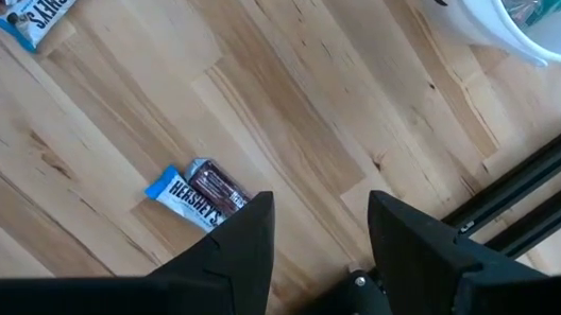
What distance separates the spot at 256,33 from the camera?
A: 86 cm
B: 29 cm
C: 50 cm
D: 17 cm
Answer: B
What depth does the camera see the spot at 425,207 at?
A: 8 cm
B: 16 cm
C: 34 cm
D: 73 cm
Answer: C
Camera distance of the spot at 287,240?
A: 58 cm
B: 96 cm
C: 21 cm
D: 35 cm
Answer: D
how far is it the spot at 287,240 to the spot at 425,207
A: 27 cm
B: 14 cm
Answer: B
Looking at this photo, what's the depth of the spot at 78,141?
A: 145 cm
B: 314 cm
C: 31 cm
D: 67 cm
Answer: C
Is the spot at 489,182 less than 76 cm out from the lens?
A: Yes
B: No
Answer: A
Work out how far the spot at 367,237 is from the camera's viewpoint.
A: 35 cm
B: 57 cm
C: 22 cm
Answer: A
